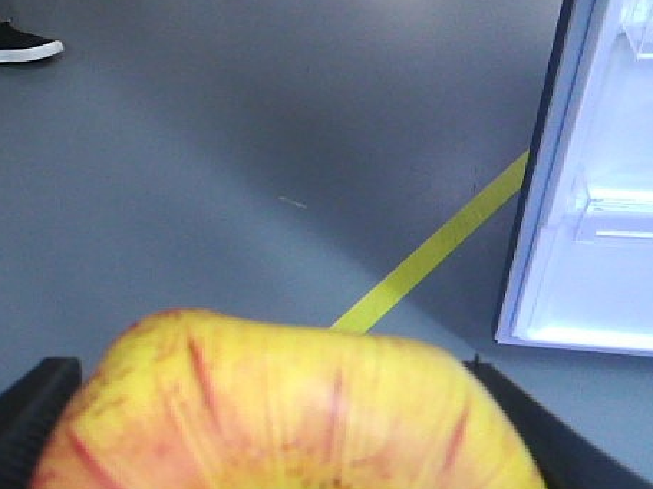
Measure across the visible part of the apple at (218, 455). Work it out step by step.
True size ≈ 5.8 cm
Endpoints: (42, 455), (528, 455)
Size in the image = 528 − 42 = 486 px
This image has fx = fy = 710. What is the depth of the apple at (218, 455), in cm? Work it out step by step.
Depth = focal length × true size / size in the image = 710 × 5.8 / 486 = 8.5 cm
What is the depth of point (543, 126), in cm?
83.9
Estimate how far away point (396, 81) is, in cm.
177.7
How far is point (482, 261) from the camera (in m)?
1.375
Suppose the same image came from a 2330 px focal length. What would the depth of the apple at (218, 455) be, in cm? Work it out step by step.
Depth = focal length × true size / size in the image = 2330 × 5.8 / 486 = 27.8 cm
